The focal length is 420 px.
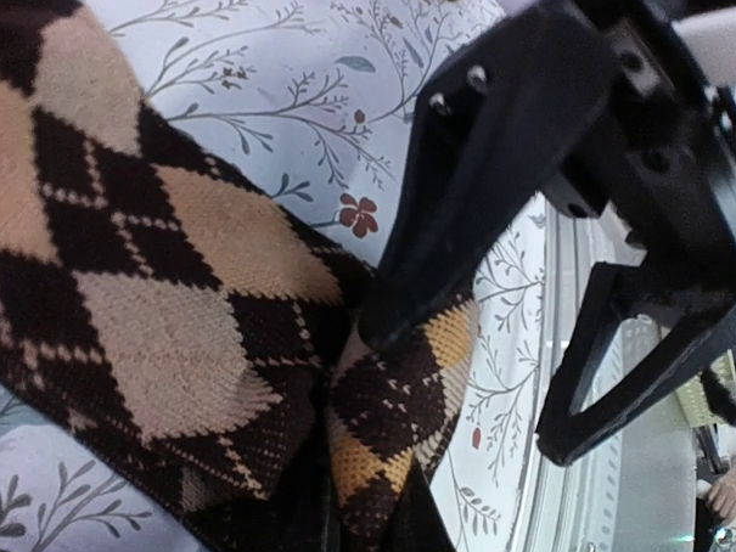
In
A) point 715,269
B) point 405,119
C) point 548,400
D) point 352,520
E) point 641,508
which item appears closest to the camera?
point 352,520

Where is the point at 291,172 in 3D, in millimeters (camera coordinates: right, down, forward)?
(-25, -34, 130)

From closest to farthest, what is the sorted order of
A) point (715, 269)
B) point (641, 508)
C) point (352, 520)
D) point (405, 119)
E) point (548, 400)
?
point (352, 520) → point (715, 269) → point (548, 400) → point (405, 119) → point (641, 508)

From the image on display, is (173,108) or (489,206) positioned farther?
(173,108)

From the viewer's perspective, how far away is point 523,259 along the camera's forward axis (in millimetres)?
218

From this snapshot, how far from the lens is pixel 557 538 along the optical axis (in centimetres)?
16.4

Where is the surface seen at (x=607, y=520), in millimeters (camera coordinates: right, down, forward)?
(151, 156, 201)

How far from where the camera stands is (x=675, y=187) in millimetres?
82

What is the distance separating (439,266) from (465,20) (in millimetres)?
327

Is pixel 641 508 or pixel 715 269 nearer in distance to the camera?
pixel 715 269

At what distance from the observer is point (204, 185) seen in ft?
0.313

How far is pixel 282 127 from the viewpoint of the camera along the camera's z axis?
0.133 m

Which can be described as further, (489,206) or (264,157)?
(264,157)

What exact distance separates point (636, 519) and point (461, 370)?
0.923ft

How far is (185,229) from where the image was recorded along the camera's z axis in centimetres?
8.8

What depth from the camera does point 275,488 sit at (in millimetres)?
75

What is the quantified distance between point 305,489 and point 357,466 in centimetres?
1.1

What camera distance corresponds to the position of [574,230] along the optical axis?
0.294m

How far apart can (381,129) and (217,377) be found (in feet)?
0.415

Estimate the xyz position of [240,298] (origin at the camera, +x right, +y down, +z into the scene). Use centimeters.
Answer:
(-2.9, 0.5, 9.2)

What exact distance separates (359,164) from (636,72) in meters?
0.102

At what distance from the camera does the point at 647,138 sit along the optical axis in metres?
0.078

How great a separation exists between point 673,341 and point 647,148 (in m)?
0.055
